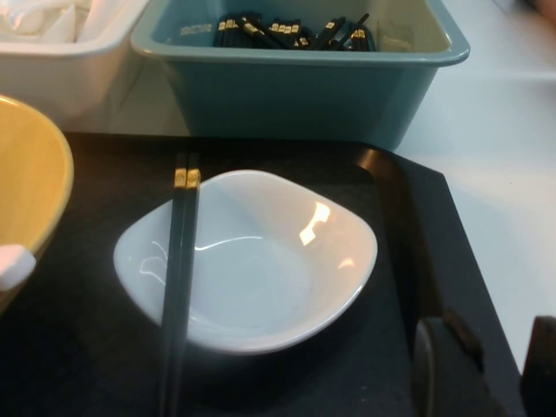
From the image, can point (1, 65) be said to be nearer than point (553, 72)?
Yes

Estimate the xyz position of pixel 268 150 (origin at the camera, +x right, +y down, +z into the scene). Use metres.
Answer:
(-0.007, -0.044, 0.398)

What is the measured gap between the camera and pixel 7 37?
0.419 m

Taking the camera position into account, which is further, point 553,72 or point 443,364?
point 553,72

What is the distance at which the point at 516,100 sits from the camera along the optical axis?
47.5cm

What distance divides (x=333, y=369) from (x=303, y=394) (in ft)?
0.066

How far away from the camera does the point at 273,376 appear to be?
9.93 inches

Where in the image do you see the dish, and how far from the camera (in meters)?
(262, 261), 0.310 meters

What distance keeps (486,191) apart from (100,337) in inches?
10.77

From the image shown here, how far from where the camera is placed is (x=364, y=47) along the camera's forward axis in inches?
20.75

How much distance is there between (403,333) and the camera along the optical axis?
0.271m

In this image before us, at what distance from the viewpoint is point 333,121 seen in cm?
38.8

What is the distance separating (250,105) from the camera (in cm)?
37.9

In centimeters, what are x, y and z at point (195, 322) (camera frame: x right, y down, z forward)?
(-4.1, 5.7, 26.4)

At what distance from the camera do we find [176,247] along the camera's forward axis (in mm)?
292

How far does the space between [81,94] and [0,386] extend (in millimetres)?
207

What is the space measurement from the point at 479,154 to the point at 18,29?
1.230 feet

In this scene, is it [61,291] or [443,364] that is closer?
[443,364]
